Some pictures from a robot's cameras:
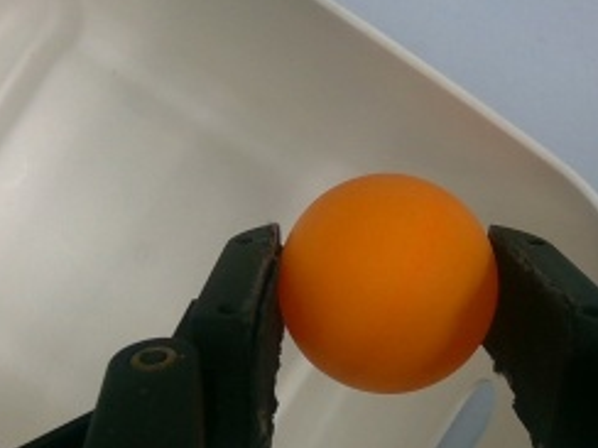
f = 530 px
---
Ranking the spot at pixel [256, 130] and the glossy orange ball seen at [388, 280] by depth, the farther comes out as the spot at pixel [256, 130].
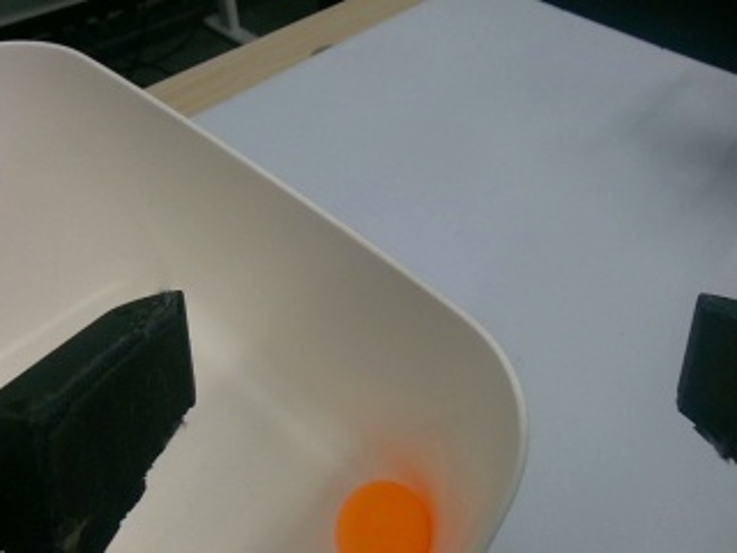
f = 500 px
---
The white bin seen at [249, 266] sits 21.5 cm from the camera.
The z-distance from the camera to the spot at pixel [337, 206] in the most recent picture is 38.6 cm.
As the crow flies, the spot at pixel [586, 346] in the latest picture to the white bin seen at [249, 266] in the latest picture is 21.4 cm.
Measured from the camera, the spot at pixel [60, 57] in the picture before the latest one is 25.2 cm away.
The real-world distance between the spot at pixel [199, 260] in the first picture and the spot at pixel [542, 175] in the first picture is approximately 17.2 cm.
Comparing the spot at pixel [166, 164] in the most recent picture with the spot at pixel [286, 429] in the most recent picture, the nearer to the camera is the spot at pixel [166, 164] in the most recent picture.
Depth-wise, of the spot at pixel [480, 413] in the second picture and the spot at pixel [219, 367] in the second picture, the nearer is the spot at pixel [480, 413] in the second picture.
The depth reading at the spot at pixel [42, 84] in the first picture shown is 25.2 cm.
